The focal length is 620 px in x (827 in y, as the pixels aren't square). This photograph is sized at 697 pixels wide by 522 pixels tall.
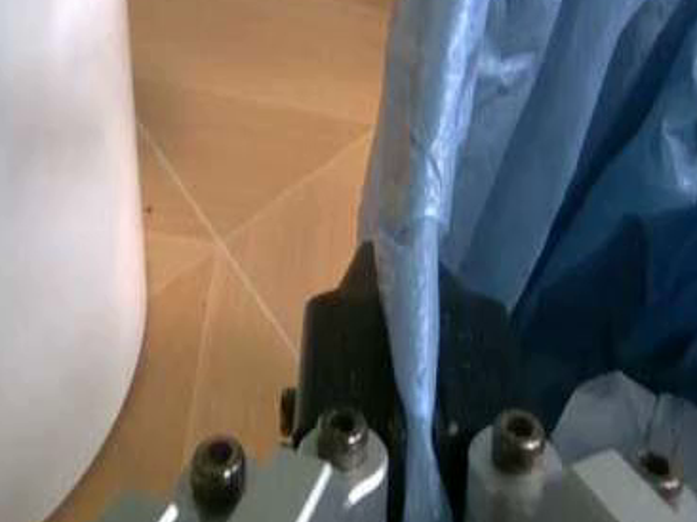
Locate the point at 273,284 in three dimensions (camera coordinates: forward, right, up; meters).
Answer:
(0.531, -0.064, -0.015)

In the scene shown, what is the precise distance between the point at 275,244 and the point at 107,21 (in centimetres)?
28.1

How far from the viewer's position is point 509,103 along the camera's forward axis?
0.156 metres

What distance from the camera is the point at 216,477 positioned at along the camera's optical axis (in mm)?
91

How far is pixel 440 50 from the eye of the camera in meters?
0.110

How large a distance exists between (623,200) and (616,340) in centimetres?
6.2

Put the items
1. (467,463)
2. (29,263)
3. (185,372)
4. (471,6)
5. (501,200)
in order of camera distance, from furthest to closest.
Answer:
1. (185,372)
2. (29,263)
3. (501,200)
4. (471,6)
5. (467,463)

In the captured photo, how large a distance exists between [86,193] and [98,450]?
0.651ft

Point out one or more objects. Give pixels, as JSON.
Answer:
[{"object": "blue bag liner", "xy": [597, 105]}]

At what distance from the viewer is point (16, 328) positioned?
28.3cm

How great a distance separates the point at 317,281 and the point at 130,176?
8.20 inches

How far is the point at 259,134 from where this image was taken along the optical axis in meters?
0.605

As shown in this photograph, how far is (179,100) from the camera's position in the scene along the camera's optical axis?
0.606 metres

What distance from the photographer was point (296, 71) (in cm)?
65.3

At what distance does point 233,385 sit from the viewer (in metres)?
0.483

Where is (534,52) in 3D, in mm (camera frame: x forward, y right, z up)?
(151, 45, 38)

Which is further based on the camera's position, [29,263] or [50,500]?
[50,500]

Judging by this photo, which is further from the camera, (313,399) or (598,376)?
(598,376)
